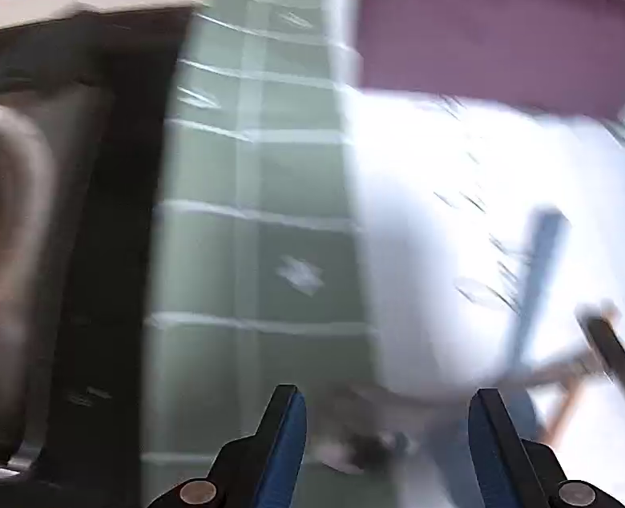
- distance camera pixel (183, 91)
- about 23.5 cm
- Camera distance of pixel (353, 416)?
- about 16.7 cm
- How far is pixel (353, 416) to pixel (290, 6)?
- about 26.6 cm
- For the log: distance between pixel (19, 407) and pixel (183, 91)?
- about 16.5 cm
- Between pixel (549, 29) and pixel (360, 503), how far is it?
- about 23.4 cm
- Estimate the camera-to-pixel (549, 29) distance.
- about 21.3 cm
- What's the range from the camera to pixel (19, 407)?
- about 14.9 cm
